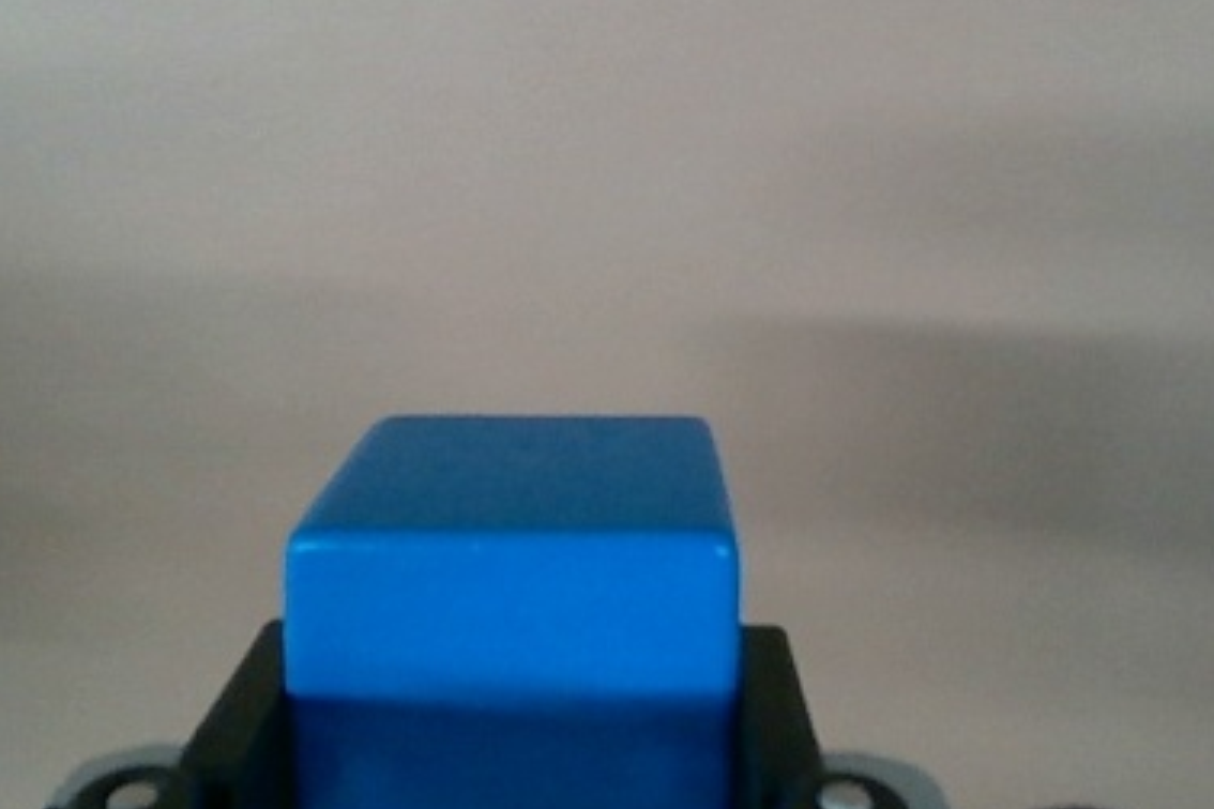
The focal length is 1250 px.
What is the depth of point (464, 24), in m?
0.334
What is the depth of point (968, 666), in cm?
34.9
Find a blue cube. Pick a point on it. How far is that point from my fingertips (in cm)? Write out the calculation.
Where the fingertips would meet: pixel (533, 694), depth ~ 16.4 cm
Blue cube: pixel (512, 701), depth ~ 13.2 cm
Ahead = object depth - fingertip depth = 13.2 - 16.4 = -3.2 cm
Right of the fingertips ~ 0.0 cm
Down from the fingertips ~ -1.1 cm
Total distance = sqrt(ahead**2 + right**2 + down**2) = sqrt((-3.2)**2 + 0.0**2 + (-1.1)**2) = 3.4 cm
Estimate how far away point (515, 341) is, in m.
0.351
